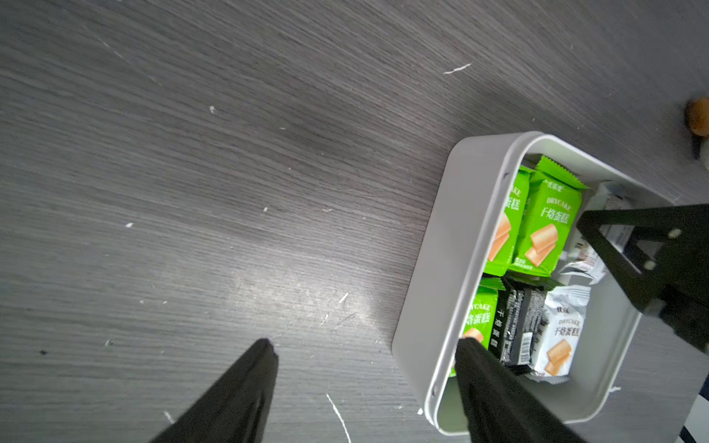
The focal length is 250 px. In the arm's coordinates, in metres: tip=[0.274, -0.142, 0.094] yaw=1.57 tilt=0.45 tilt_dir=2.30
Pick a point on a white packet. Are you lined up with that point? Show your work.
White packet: at (557, 334)
Where the gripper would land: (317, 273)
Offset right in the picture ≈ 0.195 m
Offset up in the picture ≈ -0.065 m
Picture right, in the arm's axes = (cos(yaw), sin(yaw)) = (cos(1.57), sin(1.57)) = (0.001, 1.000)
Picture up, in the arm's axes = (-sin(yaw), cos(yaw)) = (-1.000, 0.001)
Move = offset right × picture right + offset up × picture up = 0.195 × (0.001, 1.000) + (-0.065) × (-1.000, 0.001) = (0.065, 0.195) m
Goal = tip + move = (0.274, -0.142) + (0.065, 0.195) = (0.339, 0.053) m
Distance to move = √(0.065² + 0.195²) = 0.206 m
Lined up (within 0.02 m)? 0.206 ≥ 0.02, so no
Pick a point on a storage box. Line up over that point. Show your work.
Storage box: at (483, 159)
Where the gripper would land: (317, 273)
Offset right in the picture ≈ 0.094 m
Offset up in the picture ≈ 0.071 m
Picture right, in the arm's axes = (cos(yaw), sin(yaw)) = (cos(1.57), sin(1.57)) = (0.001, 1.000)
Picture up, in the arm's axes = (-sin(yaw), cos(yaw)) = (-1.000, 0.001)
Move = offset right × picture right + offset up × picture up = 0.094 × (0.001, 1.000) + 0.071 × (-1.000, 0.001) = (-0.071, 0.094) m
Goal = tip + move = (0.274, -0.142) + (-0.071, 0.094) = (0.203, -0.048) m
Distance to move = √((-0.071)² + 0.094²) = 0.118 m
Lined up already (within 0.02 m)? 0.118 ≥ 0.02, so no
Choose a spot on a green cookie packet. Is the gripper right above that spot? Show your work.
Green cookie packet: at (481, 317)
Where the gripper would land: (317, 273)
Offset right in the picture ≈ 0.108 m
Offset up in the picture ≈ -0.032 m
Picture right, in the arm's axes = (cos(yaw), sin(yaw)) = (cos(1.57), sin(1.57)) = (0.001, 1.000)
Picture up, in the arm's axes = (-sin(yaw), cos(yaw)) = (-1.000, 0.001)
Move = offset right × picture right + offset up × picture up = 0.108 × (0.001, 1.000) + (-0.032) × (-1.000, 0.001) = (0.032, 0.108) m
Goal = tip + move = (0.274, -0.142) + (0.032, 0.108) = (0.306, -0.034) m
Distance to move = √(0.032² + 0.108²) = 0.113 m
Lined up (within 0.02 m)? 0.113 ≥ 0.02, so no
